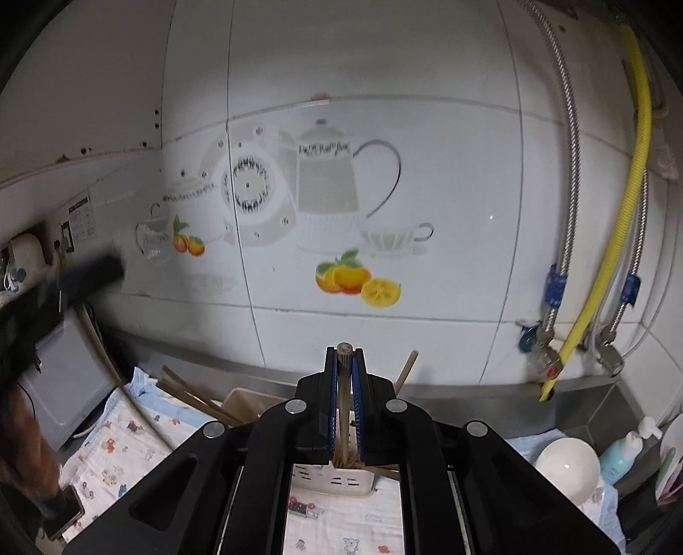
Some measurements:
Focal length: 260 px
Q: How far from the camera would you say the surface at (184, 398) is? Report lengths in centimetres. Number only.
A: 22.4
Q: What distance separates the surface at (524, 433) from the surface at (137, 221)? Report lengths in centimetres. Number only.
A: 77.3
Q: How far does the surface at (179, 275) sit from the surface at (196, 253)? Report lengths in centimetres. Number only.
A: 6.2
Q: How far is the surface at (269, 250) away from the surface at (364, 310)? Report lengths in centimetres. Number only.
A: 13.6
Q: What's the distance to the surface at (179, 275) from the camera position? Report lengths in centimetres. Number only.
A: 36.1
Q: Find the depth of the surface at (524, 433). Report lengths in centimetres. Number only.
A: 33.4
